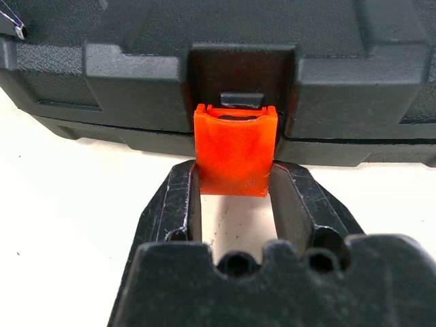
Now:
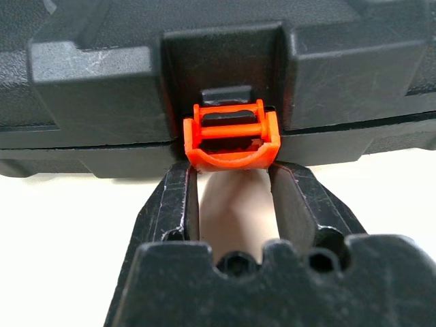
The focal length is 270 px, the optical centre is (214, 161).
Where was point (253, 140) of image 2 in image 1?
moved
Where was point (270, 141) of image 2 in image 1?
moved
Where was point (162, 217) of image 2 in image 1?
on the gripper
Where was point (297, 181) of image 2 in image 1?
on the gripper
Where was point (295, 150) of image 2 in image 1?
on the gripper
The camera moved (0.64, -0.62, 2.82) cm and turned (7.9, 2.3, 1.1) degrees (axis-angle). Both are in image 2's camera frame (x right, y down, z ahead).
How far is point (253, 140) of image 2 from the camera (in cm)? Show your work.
In image 1: it moved, so can't triangulate
Depth ≈ 8.4 cm
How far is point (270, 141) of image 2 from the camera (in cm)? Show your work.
In image 1: it moved, so can't triangulate
Depth ≈ 7.8 cm
